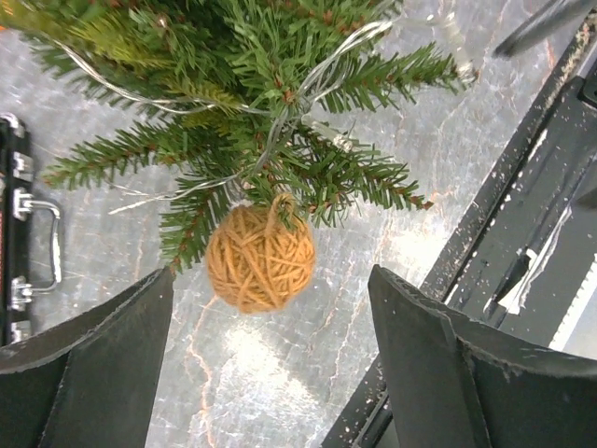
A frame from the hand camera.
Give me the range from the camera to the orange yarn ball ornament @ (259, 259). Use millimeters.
~180 mm
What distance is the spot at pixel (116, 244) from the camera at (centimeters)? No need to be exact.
~44 cm
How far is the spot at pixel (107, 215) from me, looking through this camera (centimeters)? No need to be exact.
~45 cm
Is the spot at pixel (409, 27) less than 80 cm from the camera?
yes
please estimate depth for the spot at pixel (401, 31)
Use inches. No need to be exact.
~19 in
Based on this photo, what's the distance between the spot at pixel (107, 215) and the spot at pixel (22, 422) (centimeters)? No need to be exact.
~43 cm
